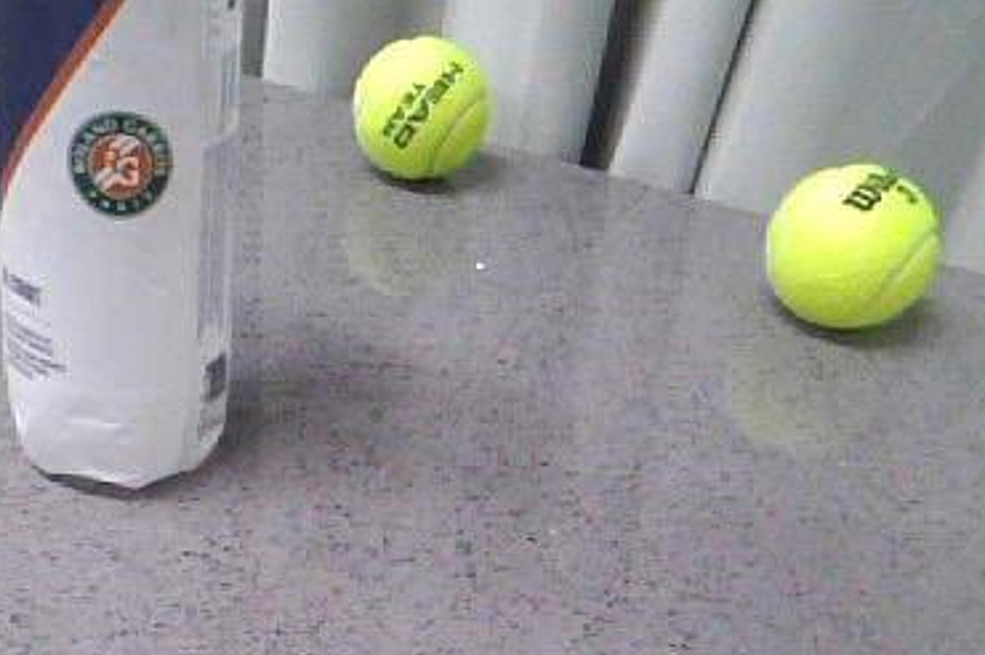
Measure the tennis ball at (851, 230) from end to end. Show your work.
Actual size ≈ 6.5 cm
Endpoints: (851, 166), (851, 328)
Size in pixels = 328 − 166 = 162 px
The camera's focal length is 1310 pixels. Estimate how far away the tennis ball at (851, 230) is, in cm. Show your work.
Depth = focal length × actual size ÷ size in pixels = 1310 × 6.5 ÷ 162 = 52.6 cm
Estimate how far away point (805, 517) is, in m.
0.454
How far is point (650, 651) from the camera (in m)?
0.394
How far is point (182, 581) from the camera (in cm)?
39.8
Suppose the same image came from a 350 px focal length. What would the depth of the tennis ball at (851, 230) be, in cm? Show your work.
Depth = focal length × actual size ÷ size in pixels = 350 × 6.5 ÷ 162 = 14.0 cm
